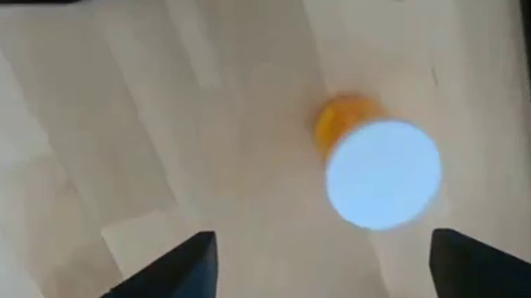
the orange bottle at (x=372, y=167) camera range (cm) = 17
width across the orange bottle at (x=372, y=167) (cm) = 4
